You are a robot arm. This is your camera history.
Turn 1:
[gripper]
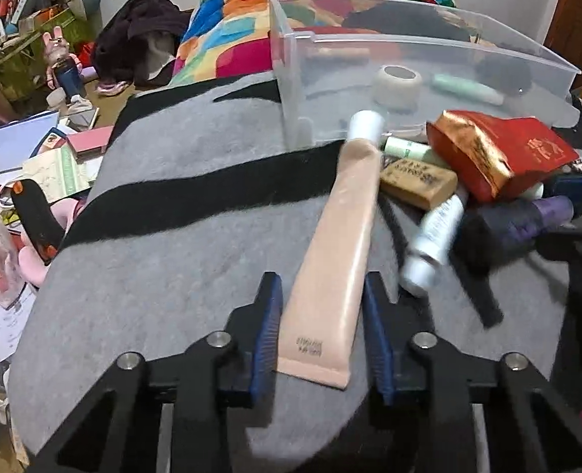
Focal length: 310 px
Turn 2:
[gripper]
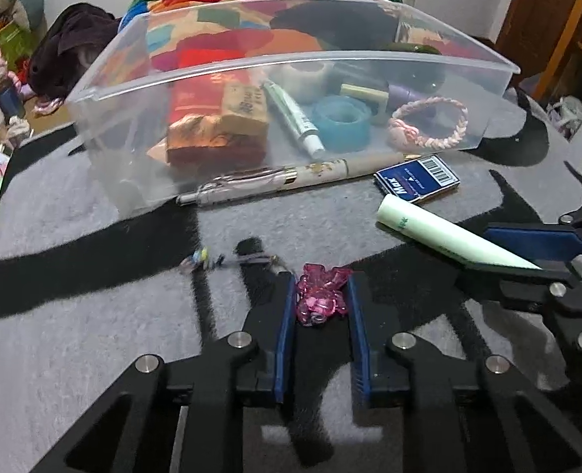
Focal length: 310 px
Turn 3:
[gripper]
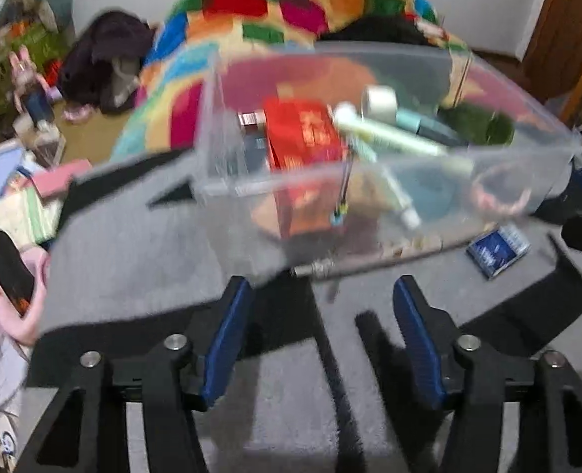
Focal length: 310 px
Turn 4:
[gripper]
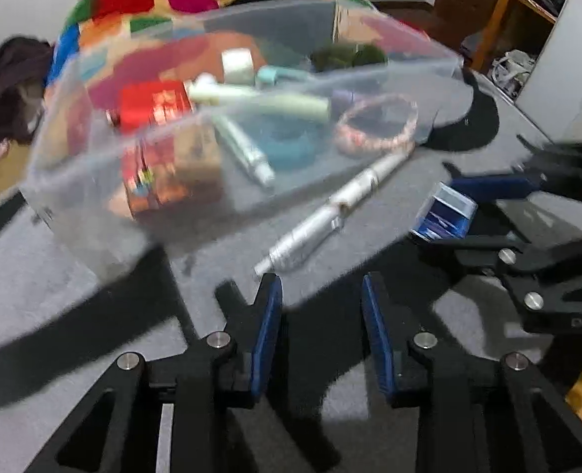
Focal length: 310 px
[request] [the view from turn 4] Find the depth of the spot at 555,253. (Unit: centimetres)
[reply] Relative to the camera, the spot at 555,253 sits at a depth of 9.4 cm.
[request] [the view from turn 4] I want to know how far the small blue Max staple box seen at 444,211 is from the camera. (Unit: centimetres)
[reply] The distance from the camera to the small blue Max staple box seen at 444,211 is 16.3 cm.
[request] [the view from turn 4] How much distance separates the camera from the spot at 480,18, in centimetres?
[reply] The distance from the camera to the spot at 480,18 comes out to 137.9 cm.
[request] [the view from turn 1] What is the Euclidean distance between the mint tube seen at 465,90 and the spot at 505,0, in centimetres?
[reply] As the crow flies, the mint tube seen at 465,90 to the spot at 505,0 is 227.6 cm.
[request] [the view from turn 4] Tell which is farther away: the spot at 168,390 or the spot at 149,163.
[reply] Measured from the camera, the farther of the spot at 168,390 and the spot at 149,163 is the spot at 149,163.
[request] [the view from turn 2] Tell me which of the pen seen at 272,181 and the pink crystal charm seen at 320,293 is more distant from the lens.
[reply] Of the pen seen at 272,181 and the pink crystal charm seen at 320,293, the camera is farther from the pen.
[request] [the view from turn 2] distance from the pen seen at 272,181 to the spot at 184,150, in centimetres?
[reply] Straight-line distance, the pen seen at 272,181 to the spot at 184,150: 4.9 cm.
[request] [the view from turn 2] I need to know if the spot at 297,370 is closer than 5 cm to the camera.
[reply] No
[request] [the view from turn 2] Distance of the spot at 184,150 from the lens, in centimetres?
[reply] As far as I can tell, the spot at 184,150 is 13.8 cm from the camera.
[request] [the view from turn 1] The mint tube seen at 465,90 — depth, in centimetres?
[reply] The mint tube seen at 465,90 has a depth from the camera of 16.6 cm.
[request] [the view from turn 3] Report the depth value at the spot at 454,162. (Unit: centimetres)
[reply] The estimated depth of the spot at 454,162 from the camera is 12.9 cm.
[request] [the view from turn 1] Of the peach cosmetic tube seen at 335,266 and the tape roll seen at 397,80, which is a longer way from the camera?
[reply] Of the peach cosmetic tube seen at 335,266 and the tape roll seen at 397,80, the more distant from the viewpoint is the tape roll.
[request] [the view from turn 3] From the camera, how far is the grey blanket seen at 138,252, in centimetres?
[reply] Relative to the camera, the grey blanket seen at 138,252 sits at a depth of 17.9 cm.
